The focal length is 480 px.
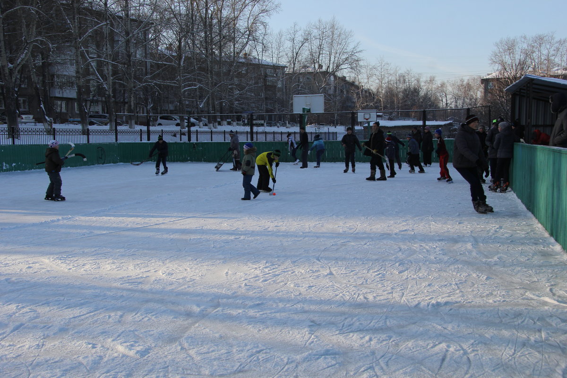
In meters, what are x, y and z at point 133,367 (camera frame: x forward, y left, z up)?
(2.82, 0.88, -1.05)

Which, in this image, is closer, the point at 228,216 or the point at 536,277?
the point at 536,277

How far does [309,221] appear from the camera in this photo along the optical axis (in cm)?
764

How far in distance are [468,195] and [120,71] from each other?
32.7 m

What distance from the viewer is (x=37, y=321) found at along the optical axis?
11.6ft

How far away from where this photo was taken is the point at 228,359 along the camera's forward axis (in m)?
2.92

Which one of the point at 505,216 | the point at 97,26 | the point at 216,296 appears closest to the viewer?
the point at 216,296

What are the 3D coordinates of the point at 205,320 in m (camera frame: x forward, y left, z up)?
(3.54, 0.58, -0.97)

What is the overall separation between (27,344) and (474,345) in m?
2.91

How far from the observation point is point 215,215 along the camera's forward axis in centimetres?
838

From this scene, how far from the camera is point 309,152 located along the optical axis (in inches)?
898

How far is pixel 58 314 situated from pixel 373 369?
2414 mm

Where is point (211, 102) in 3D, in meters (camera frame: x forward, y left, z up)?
(41.47, 6.18, 7.45)

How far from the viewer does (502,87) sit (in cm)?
3809

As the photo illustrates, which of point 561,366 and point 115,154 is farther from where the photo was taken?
point 115,154

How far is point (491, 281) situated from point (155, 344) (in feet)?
9.88

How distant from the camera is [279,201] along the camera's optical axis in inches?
397

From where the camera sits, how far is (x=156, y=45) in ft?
114

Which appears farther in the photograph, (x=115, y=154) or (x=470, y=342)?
(x=115, y=154)

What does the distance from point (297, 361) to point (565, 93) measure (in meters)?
6.77

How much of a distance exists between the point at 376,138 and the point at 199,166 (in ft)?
33.7

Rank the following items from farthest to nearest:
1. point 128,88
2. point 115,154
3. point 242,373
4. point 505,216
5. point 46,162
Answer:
1. point 128,88
2. point 115,154
3. point 46,162
4. point 505,216
5. point 242,373

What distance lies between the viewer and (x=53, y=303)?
155 inches
